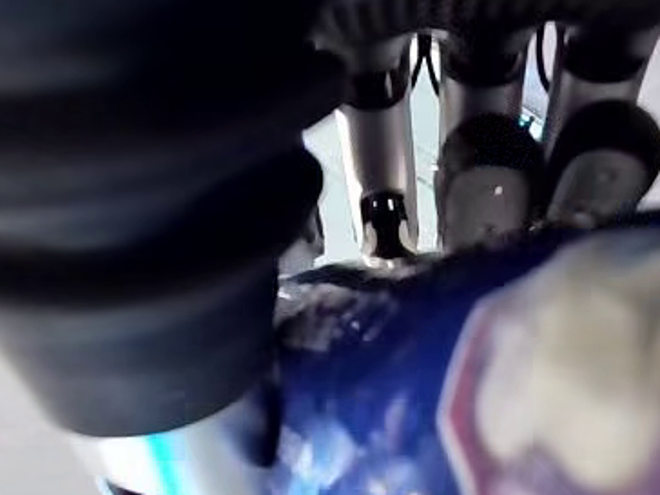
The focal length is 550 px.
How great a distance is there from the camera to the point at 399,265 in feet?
0.35

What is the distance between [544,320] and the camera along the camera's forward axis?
6.0cm

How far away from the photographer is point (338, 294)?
11.0 centimetres

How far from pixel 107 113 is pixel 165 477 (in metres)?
0.10

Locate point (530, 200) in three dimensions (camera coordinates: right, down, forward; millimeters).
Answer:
(41, -10, 112)

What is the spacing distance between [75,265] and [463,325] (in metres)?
0.05

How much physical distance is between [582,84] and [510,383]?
6.3cm

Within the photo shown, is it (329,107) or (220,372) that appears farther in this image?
(220,372)

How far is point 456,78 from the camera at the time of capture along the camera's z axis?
114 millimetres

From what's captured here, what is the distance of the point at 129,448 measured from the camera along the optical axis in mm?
118

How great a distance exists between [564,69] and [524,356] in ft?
0.20

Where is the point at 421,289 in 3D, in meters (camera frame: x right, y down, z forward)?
(0.014, 0.006, 0.083)

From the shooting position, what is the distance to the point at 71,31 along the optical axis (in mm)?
47

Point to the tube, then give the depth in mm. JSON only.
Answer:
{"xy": [651, 477], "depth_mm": 43}

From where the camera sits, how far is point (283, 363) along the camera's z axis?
118mm

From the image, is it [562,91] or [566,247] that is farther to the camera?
[562,91]

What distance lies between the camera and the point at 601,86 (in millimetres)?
97

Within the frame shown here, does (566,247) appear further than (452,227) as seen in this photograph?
No
